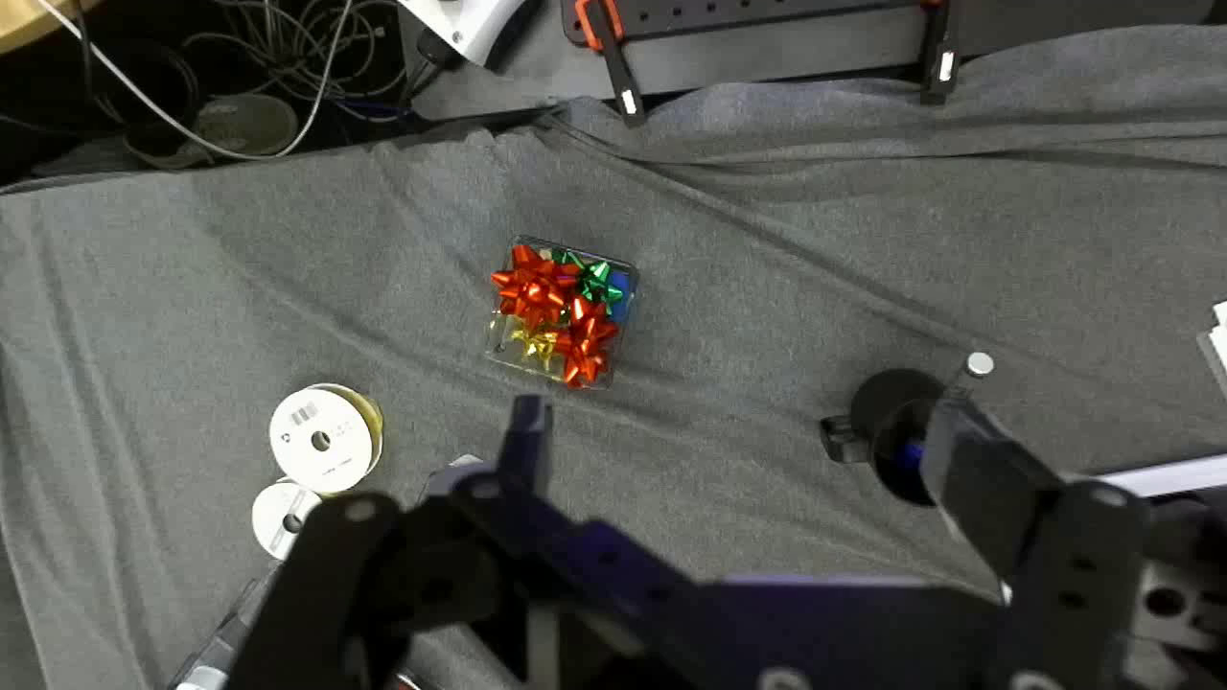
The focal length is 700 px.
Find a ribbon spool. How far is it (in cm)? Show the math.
Location: (326, 427)
Edge pixels: (274, 411), (377, 463)
Size in pixels = √((377 − 274)² + (463 − 411)²) = 115 px
Actual size ≈ 11.3 cm
Depth = focal length × actual size ÷ size in pixels = 700 × 11.3 ÷ 115 = 68.8 cm
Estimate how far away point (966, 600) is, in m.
0.09
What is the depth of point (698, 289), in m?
0.61
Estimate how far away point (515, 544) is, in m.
0.10
